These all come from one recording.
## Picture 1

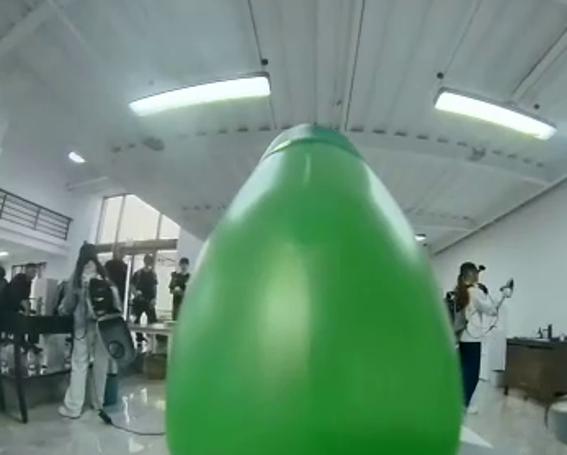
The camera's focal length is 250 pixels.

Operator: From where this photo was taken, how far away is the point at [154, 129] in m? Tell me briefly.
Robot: 2.79 meters from the camera.
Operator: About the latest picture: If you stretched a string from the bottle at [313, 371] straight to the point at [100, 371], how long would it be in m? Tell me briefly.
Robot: roughly 2.71 meters
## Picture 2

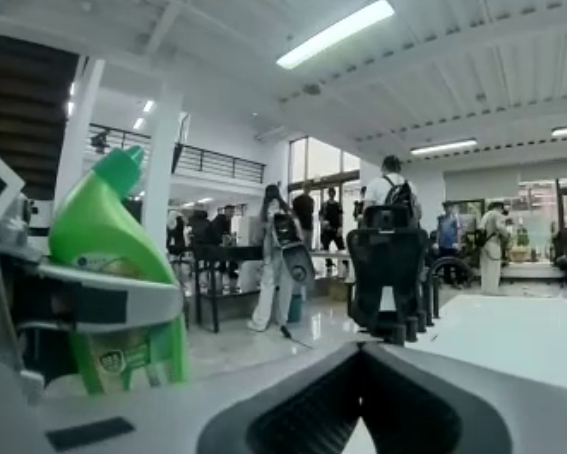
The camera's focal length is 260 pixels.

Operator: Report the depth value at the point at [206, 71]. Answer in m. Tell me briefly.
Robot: Close to 2.90 meters.
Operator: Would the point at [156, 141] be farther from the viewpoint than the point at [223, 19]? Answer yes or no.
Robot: Yes
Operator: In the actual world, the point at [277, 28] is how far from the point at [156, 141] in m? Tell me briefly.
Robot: Looks like 1.65 meters.
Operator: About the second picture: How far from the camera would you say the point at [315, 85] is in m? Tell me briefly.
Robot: Somewhere near 2.57 meters.
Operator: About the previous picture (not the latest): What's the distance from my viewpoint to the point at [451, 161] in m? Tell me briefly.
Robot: Somewhere near 2.54 meters.
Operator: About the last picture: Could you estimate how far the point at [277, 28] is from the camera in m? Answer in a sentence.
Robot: The depth is 2.20 meters.
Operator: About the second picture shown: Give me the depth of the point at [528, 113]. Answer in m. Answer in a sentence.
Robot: It's roughly 2.47 meters from the lens.
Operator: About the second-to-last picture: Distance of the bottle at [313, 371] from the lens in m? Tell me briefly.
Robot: Looks like 0.06 meters.
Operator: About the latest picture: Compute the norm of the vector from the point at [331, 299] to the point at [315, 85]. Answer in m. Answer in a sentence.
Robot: That's roughly 3.10 meters.
